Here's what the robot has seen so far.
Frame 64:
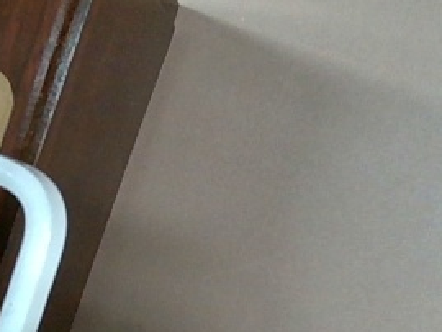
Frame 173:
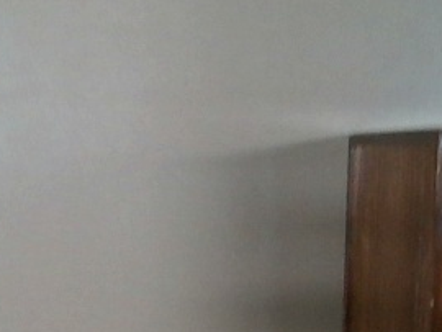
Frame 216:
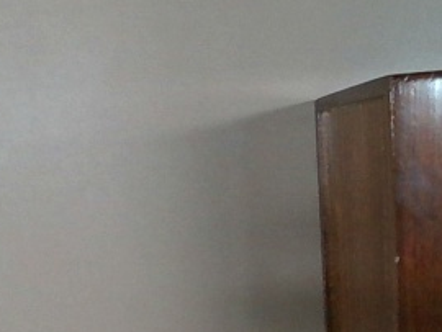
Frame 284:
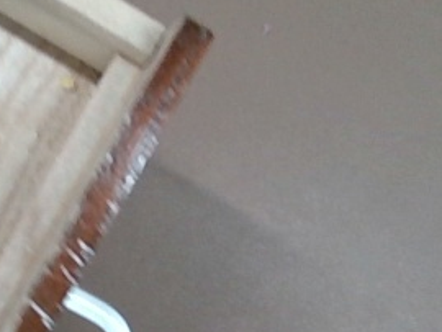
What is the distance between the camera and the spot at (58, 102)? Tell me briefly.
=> I'd say 0.220m.
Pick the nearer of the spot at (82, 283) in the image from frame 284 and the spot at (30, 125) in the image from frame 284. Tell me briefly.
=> That would be the spot at (30, 125) in the image from frame 284.
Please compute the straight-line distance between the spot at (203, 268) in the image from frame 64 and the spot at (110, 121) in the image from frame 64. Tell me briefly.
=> Around 0.086m, point to point.
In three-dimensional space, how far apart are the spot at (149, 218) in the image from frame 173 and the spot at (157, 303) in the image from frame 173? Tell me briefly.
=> About 0.087m apart.
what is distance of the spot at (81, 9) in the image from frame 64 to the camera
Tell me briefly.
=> About 0.210m from the camera.
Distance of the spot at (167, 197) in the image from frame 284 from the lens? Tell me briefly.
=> Maybe 0.350m.
